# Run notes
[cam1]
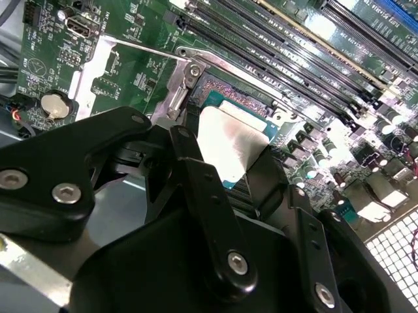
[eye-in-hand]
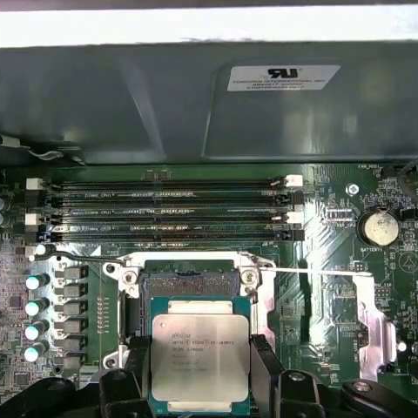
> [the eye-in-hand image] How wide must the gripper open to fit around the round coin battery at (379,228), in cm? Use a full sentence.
The width of the round coin battery at (379,228) is 2.4cm.
